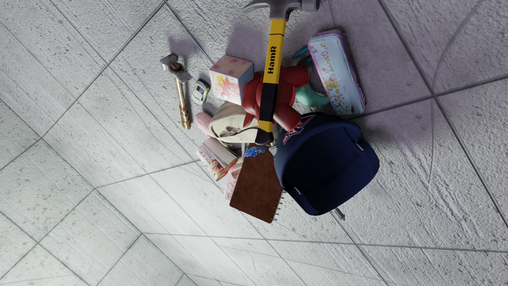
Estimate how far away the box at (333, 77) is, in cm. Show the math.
Endpoints: (321, 32), (351, 114)
Real size ≈ 19.4 cm
Apparent size = √((351 - 321)² + (114 - 32)²) = 87 px
Focal length ≈ 360 px
Distance from the camera = focal length × real size / apparent size = 360 × 19.4 / 87 = 80.3 cm
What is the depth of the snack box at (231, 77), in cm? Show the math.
Endpoints: (236, 57), (222, 99)
Real size ≈ 12.0 cm
Apparent size = √((236 - 222)² + (99 - 57)²) = 44 px
Distance from the camera = focal length × real size / apparent size = 360 × 12.0 / 44 = 98.2 cm
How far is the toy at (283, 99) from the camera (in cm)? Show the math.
Endpoints: (245, 85), (305, 85)
Real size ≈ 14.7 cm
Apparent size = 305 - 245 = 60 px
Distance from the camera = focal length × real size / apparent size = 360 × 14.7 / 60 = 88.2 cm
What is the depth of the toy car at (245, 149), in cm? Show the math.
Endpoints: (241, 150), (265, 149)
Real size ≈ 7.0 cm
Apparent size = √((265 - 241)² + (150 - 149)²) = 24 px
Distance from the camera = focal length × real size / apparent size = 360 × 7.0 / 24 = 105.0 cm
